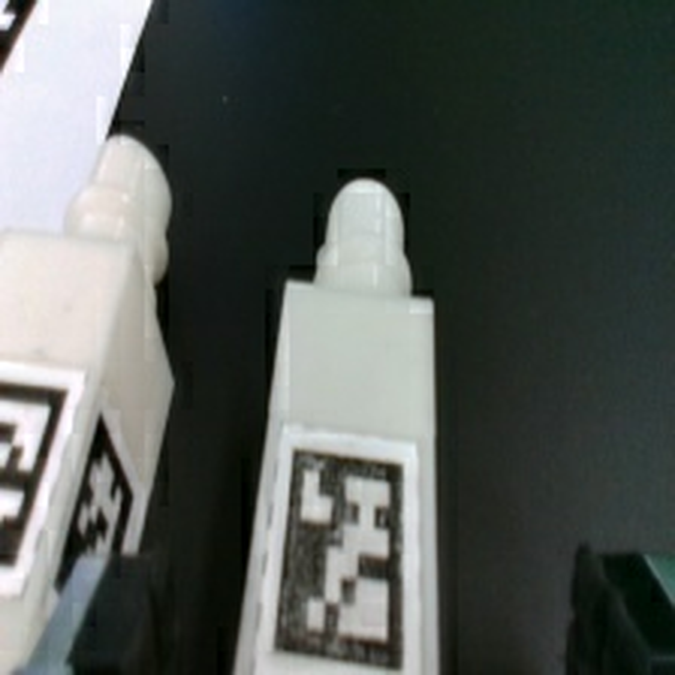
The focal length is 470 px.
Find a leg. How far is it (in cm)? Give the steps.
Pixel: (357, 393)
Endpoints: (269, 427), (435, 427)
Size in pixels = 435 - 269 = 166 px
True size: about 3.0 cm
Depth = focal length * true size / size in pixels = 470 * 3.0 / 166 = 8.5 cm
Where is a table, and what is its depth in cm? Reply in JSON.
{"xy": [543, 182], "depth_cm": 15.3}
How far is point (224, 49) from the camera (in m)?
0.179
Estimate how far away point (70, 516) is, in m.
0.083
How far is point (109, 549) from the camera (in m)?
0.096
